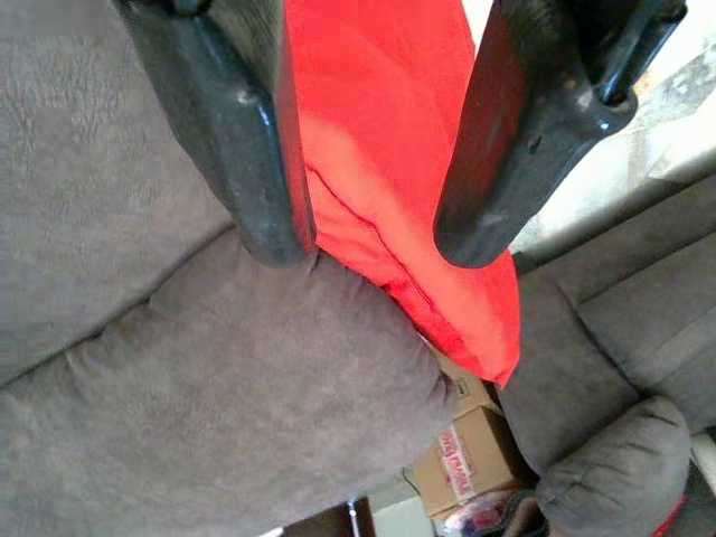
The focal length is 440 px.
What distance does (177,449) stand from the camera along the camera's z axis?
0.349m

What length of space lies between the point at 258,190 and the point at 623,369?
3.077 feet

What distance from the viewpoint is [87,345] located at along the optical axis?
0.376 m

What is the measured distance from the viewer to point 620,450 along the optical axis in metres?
0.744

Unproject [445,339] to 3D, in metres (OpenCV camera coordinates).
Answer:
(0.076, 0.067, 0.409)

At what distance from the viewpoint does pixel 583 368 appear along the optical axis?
86.2cm

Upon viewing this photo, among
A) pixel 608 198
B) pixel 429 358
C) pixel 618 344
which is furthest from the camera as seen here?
pixel 608 198

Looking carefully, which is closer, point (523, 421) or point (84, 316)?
point (84, 316)

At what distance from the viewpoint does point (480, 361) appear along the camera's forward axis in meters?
0.424

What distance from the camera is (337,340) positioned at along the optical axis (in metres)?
0.326

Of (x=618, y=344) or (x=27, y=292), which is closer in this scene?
(x=27, y=292)

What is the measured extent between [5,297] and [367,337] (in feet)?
0.896

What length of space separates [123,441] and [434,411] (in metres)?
0.257

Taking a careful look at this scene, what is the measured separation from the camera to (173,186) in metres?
0.322

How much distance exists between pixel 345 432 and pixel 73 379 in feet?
0.765

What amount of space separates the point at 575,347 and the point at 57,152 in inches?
35.36

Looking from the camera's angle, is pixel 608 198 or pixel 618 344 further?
pixel 608 198

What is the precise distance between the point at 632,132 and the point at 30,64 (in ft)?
3.338

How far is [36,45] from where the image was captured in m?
0.250

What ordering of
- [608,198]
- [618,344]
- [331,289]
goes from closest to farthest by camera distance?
[331,289] < [618,344] < [608,198]

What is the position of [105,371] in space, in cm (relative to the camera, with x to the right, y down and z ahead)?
(-20.7, 8.5, 35.6)

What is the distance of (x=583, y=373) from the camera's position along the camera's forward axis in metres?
0.859

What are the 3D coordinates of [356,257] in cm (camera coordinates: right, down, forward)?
(-0.5, -0.6, 30.6)
